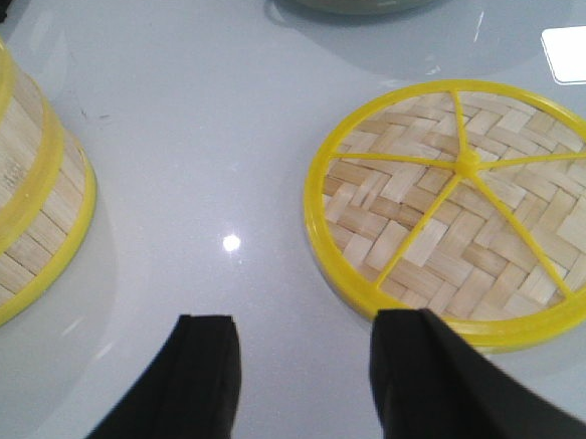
In camera coordinates, the spot at pixel (130,23) has a depth of 21.0in.
The nearer to the camera, of the spot at pixel (384,179) and the spot at pixel (444,330), is the spot at pixel (444,330).
The image puts the spot at pixel (207,138) at a depth of 16.9in.
